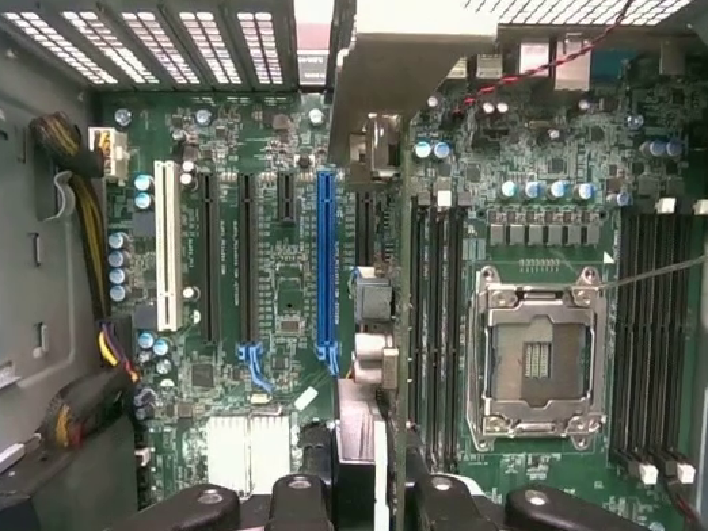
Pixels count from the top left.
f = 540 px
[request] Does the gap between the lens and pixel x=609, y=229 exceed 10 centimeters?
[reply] Yes.
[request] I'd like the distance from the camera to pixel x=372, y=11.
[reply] Around 8.5 centimeters.
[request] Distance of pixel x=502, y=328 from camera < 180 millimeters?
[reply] No.
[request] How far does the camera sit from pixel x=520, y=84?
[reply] Around 27.8 centimeters.
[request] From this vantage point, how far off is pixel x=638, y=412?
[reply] Around 29.9 centimeters.
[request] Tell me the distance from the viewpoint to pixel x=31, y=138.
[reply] Around 21.7 centimeters.
